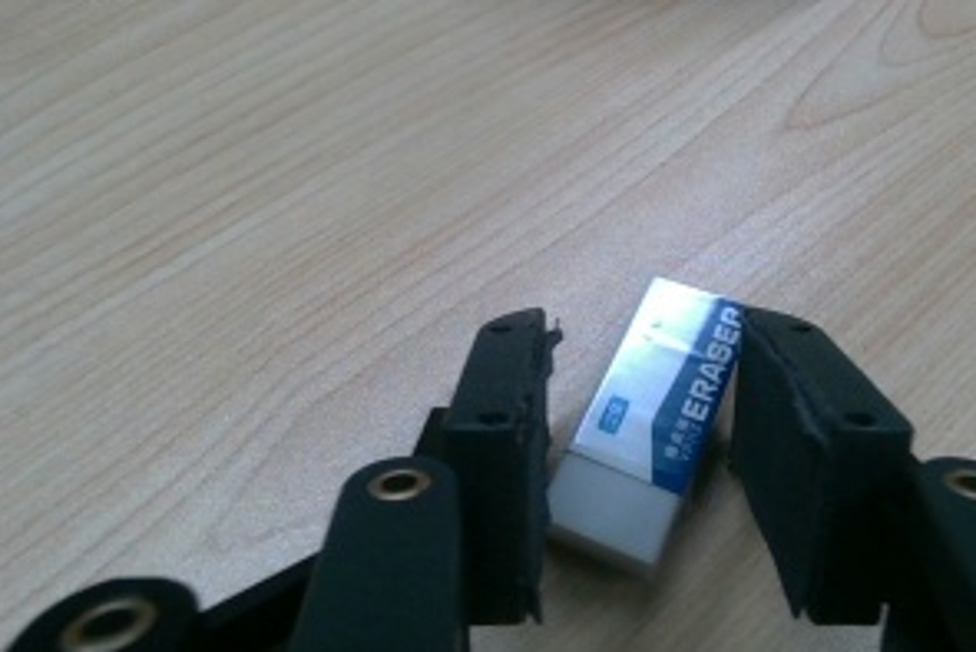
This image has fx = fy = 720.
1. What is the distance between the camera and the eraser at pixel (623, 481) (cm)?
10.2cm
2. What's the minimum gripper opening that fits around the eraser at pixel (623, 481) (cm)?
1.5cm
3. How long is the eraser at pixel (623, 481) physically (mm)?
39mm
